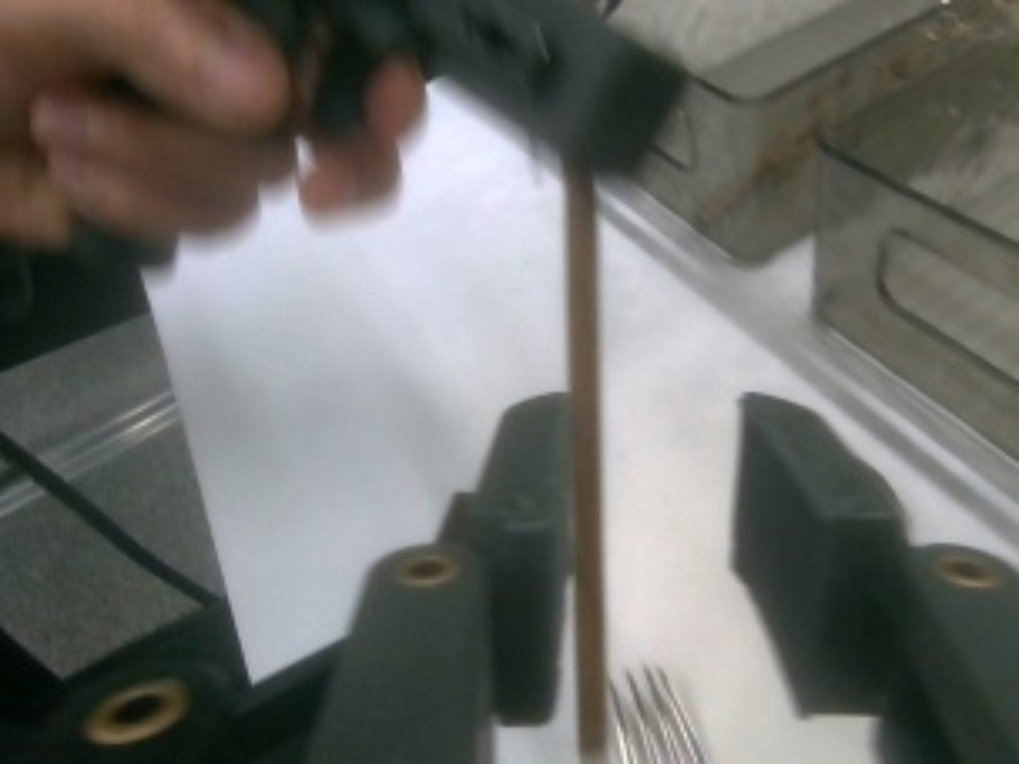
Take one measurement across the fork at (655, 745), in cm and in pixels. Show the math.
Real span ≈ 2.1 cm
Endpoints: (623, 759), (694, 730)
Apparent span = √((694 − 623)² + (759 − 730)²) = 77 px
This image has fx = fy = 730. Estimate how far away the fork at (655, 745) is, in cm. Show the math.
Distance from the camera = focal length × real span / apparent span = 730 × 2.1 / 77 = 19.9 cm
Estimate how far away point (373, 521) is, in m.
0.262
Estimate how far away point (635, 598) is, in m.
0.227
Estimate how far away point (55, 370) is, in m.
1.402
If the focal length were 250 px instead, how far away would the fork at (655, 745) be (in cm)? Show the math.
Distance from the camera = focal length × real span / apparent span = 250 × 2.1 / 77 = 6.8 cm
